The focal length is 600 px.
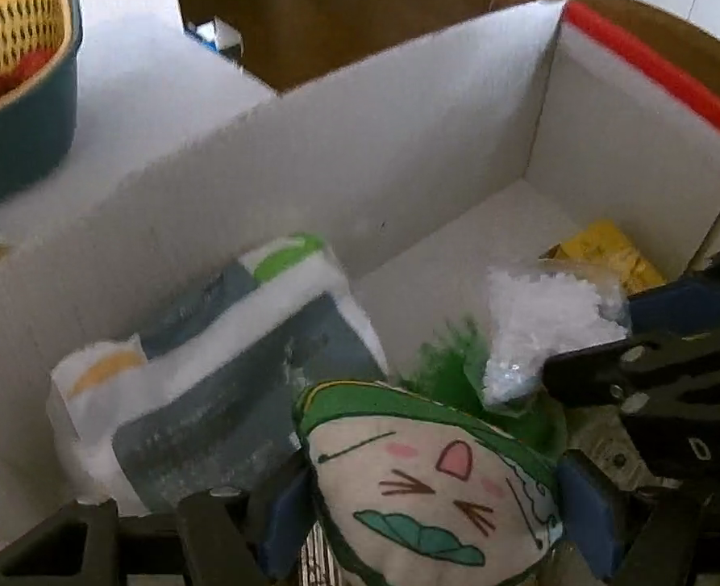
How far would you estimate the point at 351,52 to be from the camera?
5.492 feet

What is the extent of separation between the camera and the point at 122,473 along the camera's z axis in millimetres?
161

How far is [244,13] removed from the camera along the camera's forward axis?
1824mm

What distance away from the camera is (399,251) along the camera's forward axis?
0.279 m

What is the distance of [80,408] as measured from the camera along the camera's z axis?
0.156 metres

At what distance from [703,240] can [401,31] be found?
1.700 metres

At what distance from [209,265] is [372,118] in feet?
0.252

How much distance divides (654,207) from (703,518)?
0.189 metres

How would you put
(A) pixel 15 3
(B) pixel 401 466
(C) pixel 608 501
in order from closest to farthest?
(C) pixel 608 501, (B) pixel 401 466, (A) pixel 15 3

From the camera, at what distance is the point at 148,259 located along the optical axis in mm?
186

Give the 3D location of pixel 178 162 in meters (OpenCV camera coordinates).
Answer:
(-0.054, -0.038, 0.172)

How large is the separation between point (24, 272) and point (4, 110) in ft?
0.492

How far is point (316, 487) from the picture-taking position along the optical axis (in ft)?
0.428

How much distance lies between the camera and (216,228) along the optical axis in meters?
0.198

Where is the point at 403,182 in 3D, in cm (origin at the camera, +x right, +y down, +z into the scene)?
(1.7, -4.6, 24.8)

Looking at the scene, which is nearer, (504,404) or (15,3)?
(504,404)

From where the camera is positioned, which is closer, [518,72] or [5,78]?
[518,72]

